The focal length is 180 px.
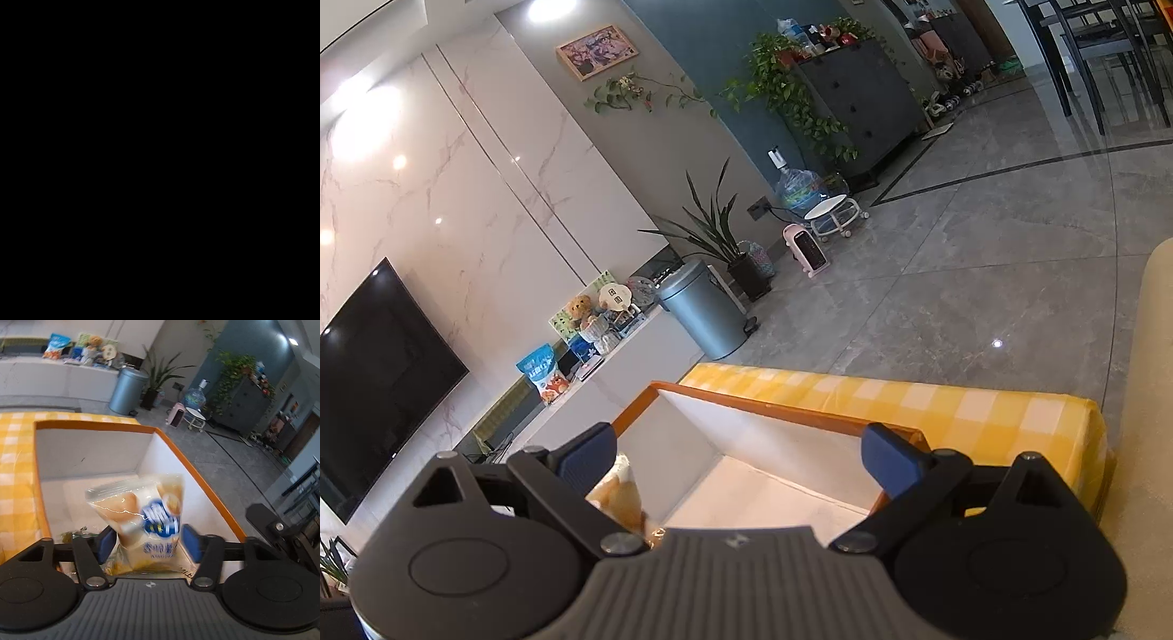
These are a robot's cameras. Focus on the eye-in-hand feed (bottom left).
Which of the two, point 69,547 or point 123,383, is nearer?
point 69,547

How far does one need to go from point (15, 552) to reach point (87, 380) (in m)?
1.512

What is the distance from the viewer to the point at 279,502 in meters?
1.870

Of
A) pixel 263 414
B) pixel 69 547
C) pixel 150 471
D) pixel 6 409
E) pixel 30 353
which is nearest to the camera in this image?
pixel 69 547

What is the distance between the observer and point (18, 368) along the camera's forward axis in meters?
0.872

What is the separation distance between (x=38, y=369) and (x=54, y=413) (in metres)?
1.100

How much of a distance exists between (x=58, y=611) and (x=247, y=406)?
3.025m

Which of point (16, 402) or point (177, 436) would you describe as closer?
point (16, 402)

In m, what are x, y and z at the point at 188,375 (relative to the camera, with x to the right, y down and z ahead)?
(0.370, -1.275, 1.981)

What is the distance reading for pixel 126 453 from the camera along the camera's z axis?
31.5 cm

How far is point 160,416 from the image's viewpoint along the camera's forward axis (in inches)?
72.66

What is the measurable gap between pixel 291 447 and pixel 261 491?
3.762 metres

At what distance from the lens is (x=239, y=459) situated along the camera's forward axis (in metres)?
2.103

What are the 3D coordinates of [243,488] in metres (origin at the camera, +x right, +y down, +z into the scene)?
(0.769, 0.075, 1.578)

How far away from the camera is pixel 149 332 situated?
136.9cm

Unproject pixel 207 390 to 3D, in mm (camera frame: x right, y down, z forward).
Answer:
(666, -1231, 2280)

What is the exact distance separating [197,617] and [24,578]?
0.064 metres

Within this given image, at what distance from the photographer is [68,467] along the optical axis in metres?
0.262

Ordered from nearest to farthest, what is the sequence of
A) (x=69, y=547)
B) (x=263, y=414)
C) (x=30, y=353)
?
(x=69, y=547) < (x=30, y=353) < (x=263, y=414)

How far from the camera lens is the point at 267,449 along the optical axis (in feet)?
12.133

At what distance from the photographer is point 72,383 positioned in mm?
1232

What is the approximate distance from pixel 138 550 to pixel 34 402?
4.823 ft

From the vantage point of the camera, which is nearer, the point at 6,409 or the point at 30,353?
the point at 6,409
